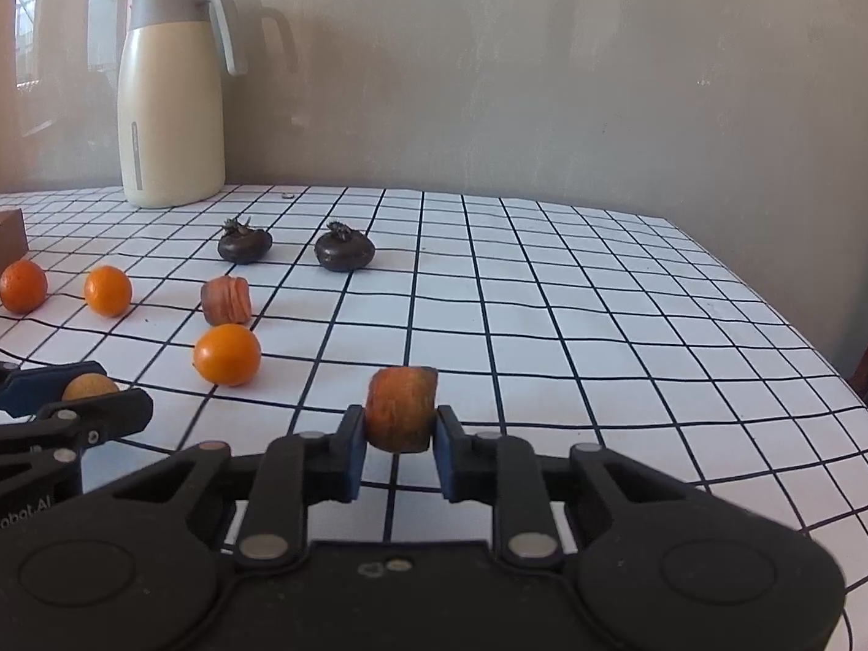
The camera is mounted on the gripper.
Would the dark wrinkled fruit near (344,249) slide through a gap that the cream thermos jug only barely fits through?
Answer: yes
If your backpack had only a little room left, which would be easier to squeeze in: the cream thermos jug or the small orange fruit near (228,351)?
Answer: the small orange fruit
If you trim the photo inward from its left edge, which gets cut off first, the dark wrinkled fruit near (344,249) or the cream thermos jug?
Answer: the cream thermos jug
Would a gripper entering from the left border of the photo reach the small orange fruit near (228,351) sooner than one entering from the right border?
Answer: yes
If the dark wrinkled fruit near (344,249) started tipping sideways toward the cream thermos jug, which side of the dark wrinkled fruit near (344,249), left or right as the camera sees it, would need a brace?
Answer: left
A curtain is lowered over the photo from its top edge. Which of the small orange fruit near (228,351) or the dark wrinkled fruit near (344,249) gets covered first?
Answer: the dark wrinkled fruit
